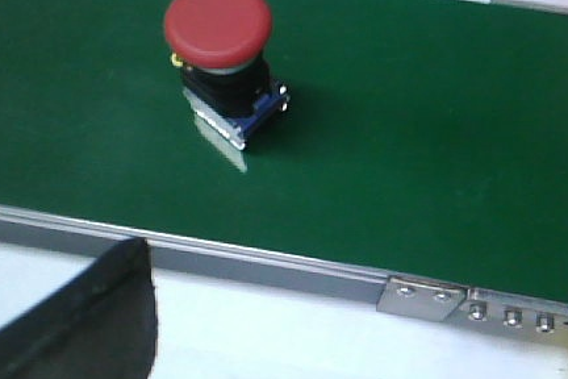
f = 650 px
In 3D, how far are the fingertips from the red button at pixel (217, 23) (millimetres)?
136
